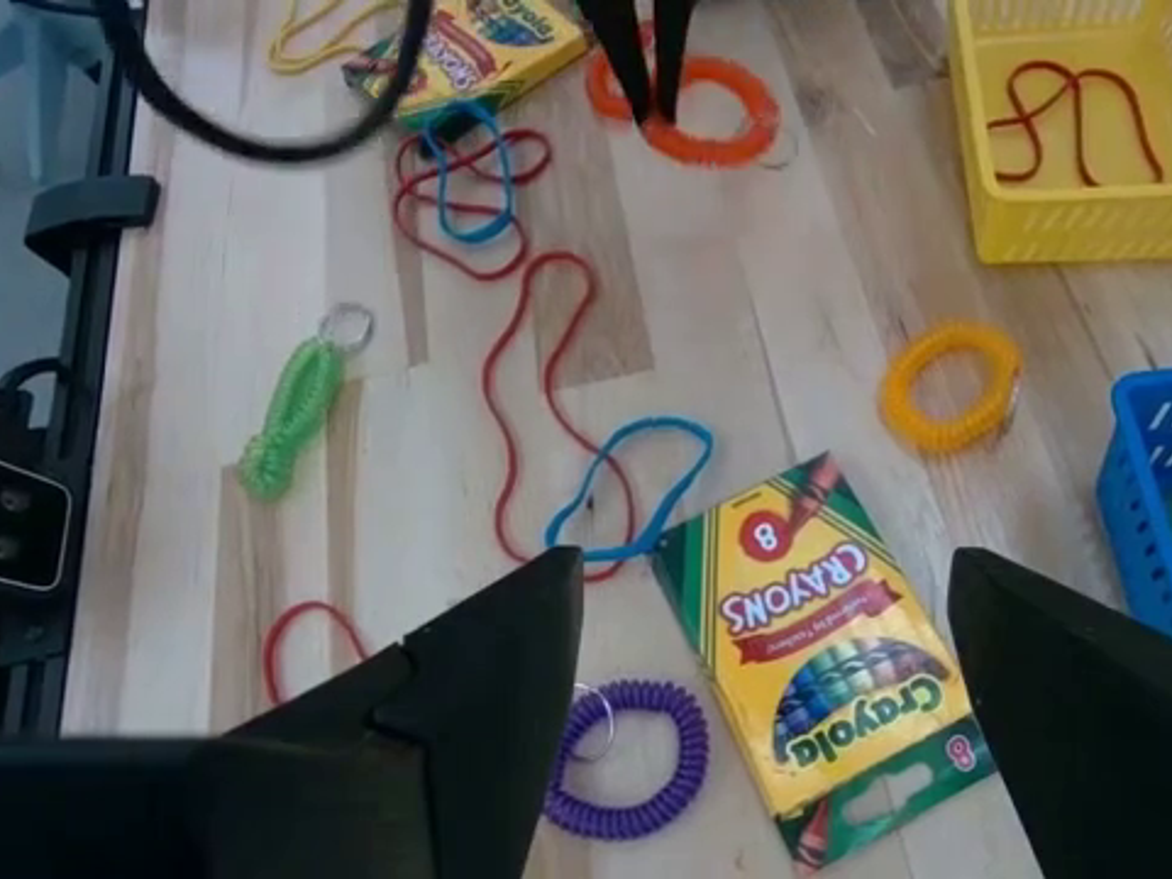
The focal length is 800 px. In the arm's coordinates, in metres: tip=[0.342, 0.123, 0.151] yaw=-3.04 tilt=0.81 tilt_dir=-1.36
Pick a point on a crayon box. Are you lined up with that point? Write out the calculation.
Crayon box: pixel (819, 645)
Going straight down, the gripper lands at: (778, 711)
Error right in the picture ~ 0.014 m
Error up in the picture ~ 0.020 m
Picture right, in the arm's axes = (cos(yaw), sin(yaw)) = (cos(-3.04), sin(-3.04)) = (-0.995, -0.101)
Picture up, in the arm's axes = (-sin(yaw), cos(yaw)) = (0.101, -0.995)
Move = error right * picture right + error up * picture up = 0.014 * (-0.995, -0.101) + 0.020 * (0.101, -0.995) = (-0.012, -0.021) m
Target = tip + move = (0.342, 0.123) + (-0.012, -0.021) = (0.330, 0.102) m
Distance to move = sqrt((-0.012)**2 + (-0.021)**2) = 0.024 m
Lined up (within 0.02 m)? 0.024 >= 0.02, so no
